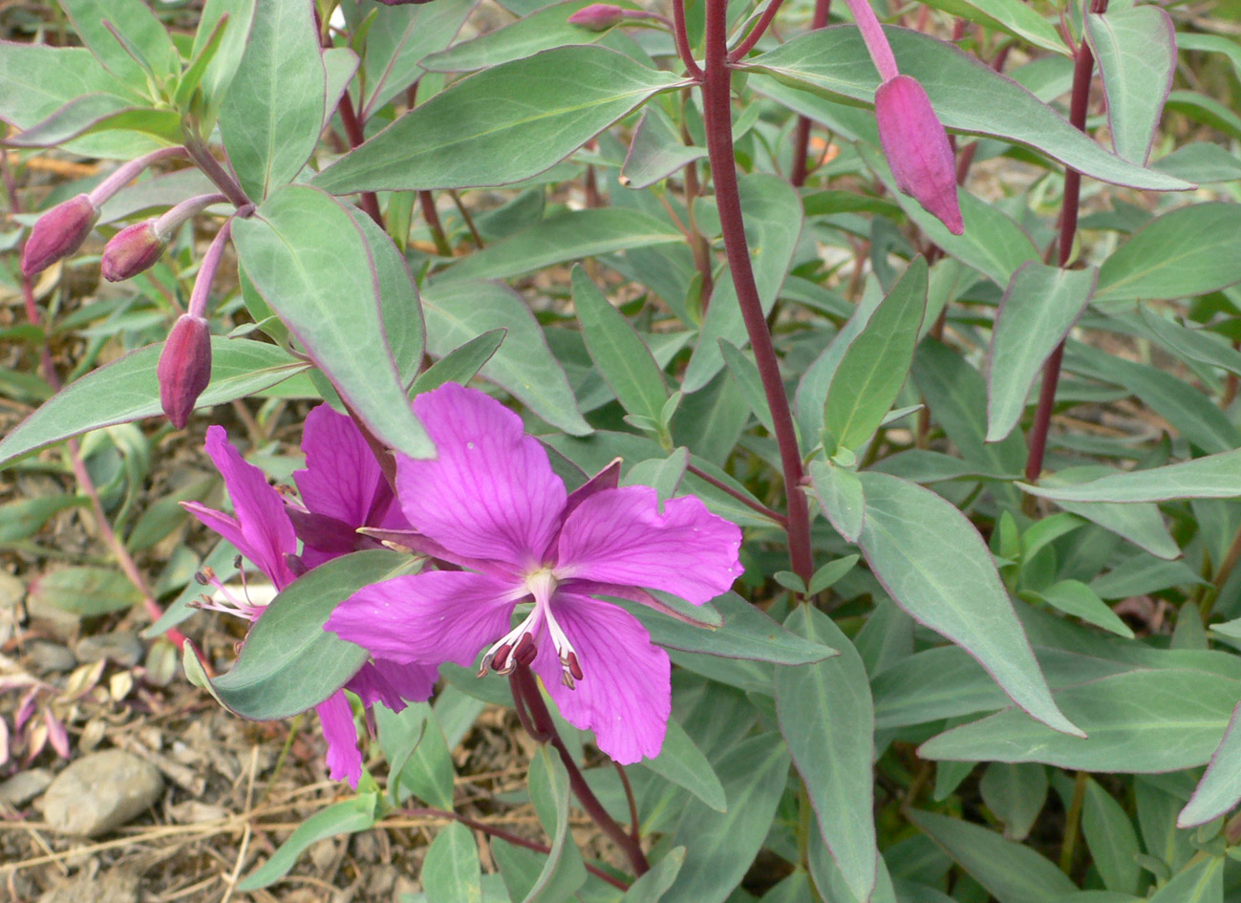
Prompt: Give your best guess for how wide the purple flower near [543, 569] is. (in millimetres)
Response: 41mm.

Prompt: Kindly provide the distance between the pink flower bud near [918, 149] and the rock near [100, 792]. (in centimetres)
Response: 24.7cm.

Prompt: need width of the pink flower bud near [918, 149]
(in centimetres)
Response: 0.8cm.

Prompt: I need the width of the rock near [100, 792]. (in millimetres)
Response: 17mm.

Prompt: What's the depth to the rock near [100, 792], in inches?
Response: 13.3in.

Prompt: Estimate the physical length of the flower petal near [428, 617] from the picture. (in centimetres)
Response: 2.4cm.

